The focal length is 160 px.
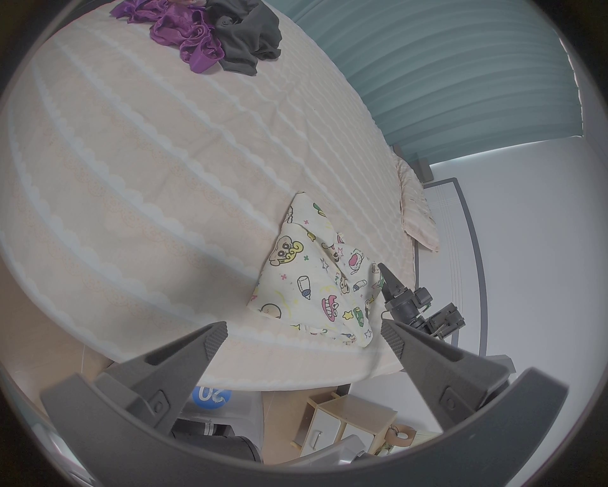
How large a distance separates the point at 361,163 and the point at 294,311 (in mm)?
567

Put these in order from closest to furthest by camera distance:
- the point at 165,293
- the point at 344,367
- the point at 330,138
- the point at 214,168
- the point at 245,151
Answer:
the point at 165,293, the point at 214,168, the point at 245,151, the point at 344,367, the point at 330,138

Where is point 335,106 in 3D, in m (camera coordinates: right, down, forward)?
(0.125, -0.522, 0.504)

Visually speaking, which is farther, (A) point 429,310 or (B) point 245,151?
(A) point 429,310

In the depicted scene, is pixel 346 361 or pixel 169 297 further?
pixel 346 361

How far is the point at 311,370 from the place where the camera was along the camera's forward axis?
0.257m

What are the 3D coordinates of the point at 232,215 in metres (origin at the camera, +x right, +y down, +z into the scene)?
(-0.093, -0.037, 0.204)

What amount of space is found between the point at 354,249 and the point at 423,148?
173.4cm

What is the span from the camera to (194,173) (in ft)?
0.563

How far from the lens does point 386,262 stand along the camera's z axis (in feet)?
1.879

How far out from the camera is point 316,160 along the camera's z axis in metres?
0.349

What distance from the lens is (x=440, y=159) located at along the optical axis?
1.229 m

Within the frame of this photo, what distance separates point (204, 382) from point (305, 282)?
0.625 ft

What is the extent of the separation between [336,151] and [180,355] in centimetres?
50.8

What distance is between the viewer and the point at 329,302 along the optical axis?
262mm

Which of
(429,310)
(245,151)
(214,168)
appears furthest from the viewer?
(429,310)

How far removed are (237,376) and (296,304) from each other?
13.0 cm

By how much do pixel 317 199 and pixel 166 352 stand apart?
0.326m

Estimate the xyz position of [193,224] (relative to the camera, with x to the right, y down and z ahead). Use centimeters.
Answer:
(-12.6, -2.1, 16.7)

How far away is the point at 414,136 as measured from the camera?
1.184 metres

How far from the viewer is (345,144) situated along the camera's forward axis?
48.2 cm

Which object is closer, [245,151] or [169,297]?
[169,297]

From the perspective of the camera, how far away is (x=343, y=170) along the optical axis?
1.422ft
